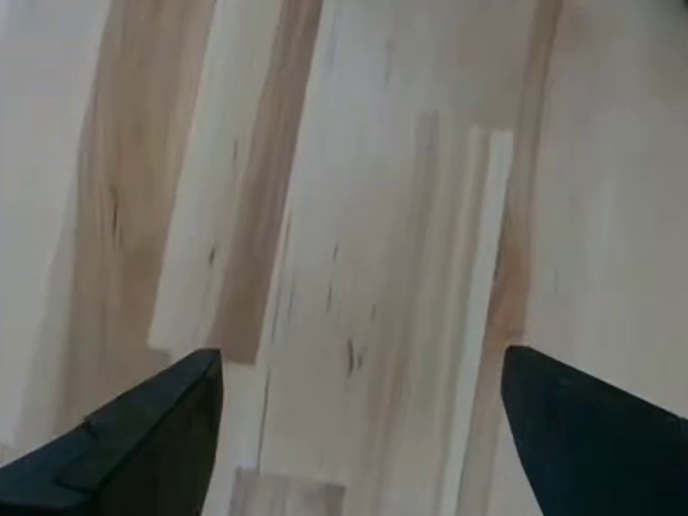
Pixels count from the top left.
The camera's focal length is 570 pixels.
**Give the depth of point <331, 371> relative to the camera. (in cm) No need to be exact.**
About 23 centimetres from the camera.

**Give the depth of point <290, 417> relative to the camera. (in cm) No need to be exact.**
About 23 centimetres from the camera.

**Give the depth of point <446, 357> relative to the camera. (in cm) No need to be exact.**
About 23 centimetres from the camera.

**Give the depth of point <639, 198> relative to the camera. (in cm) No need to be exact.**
About 24 centimetres from the camera.

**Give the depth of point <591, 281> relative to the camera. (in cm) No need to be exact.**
About 24 centimetres from the camera.

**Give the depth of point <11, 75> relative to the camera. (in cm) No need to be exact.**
About 23 centimetres from the camera.

